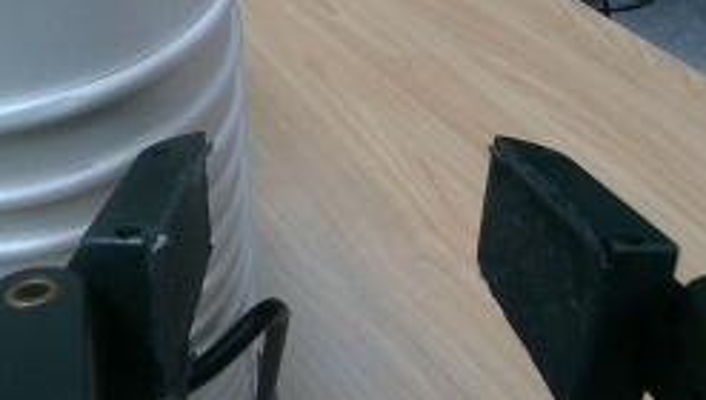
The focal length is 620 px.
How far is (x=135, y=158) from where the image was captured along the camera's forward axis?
83 millimetres

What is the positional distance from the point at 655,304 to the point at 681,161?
386 mm

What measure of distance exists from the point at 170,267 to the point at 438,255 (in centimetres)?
28.0

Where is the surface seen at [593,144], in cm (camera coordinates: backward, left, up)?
(-42.0, -15.4, 3.7)

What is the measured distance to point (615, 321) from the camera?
0.08m

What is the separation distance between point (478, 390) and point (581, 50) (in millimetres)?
301

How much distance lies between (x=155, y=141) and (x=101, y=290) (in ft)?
0.08

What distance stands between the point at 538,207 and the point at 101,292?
60mm

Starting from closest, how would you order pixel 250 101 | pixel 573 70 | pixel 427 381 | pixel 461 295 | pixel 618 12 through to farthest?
pixel 427 381
pixel 461 295
pixel 250 101
pixel 573 70
pixel 618 12

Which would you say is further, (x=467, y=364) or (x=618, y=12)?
(x=618, y=12)

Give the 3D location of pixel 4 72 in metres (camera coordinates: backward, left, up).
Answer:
(-0.080, 0.048, 0.017)

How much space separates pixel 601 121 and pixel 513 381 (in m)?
0.21

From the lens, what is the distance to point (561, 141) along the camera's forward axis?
417 millimetres

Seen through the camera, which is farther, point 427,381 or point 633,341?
point 427,381

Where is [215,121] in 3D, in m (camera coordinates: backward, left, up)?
(-0.095, 0.021, 0.012)

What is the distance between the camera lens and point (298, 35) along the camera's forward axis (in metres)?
0.46

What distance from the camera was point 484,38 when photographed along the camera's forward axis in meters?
0.48

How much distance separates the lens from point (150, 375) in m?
0.07

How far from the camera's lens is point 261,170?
1.196 ft

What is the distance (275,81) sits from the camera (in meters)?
0.42

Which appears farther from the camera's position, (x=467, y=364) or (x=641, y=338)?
(x=467, y=364)

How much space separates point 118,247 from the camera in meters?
0.07

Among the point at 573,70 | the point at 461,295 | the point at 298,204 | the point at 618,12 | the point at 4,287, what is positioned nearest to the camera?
the point at 4,287
